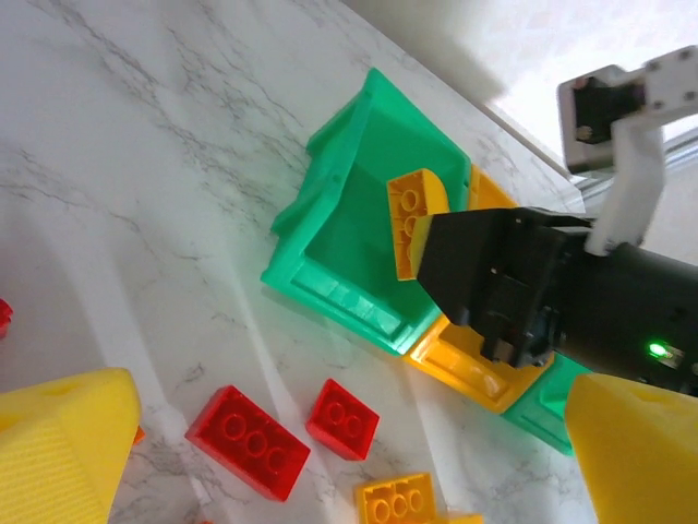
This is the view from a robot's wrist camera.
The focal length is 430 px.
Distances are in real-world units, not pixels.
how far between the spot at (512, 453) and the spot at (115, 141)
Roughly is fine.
Best guess: 42 cm.
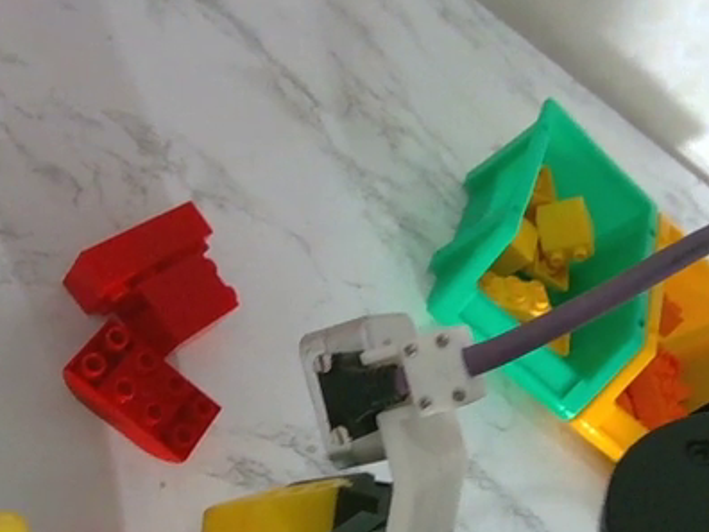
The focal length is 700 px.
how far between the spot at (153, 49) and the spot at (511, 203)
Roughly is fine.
Best guess: 22 cm.
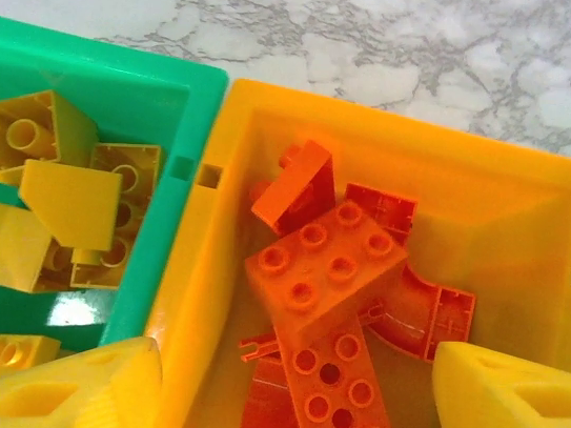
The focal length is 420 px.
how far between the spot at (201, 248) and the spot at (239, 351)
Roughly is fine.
Best guess: 8 cm.
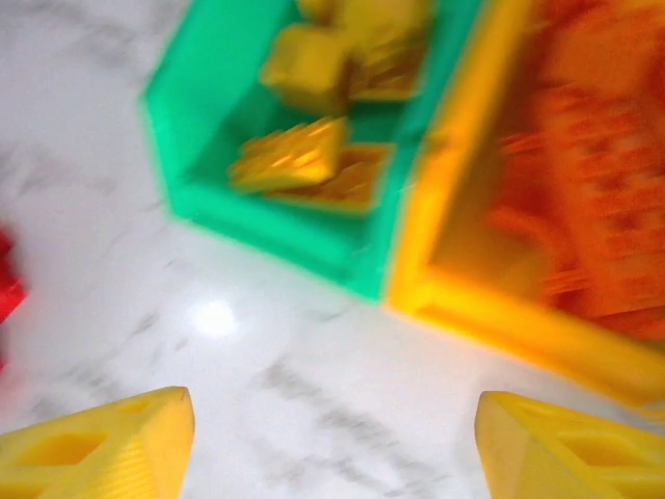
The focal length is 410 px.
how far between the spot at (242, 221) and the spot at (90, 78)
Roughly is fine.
Best guess: 19 cm.
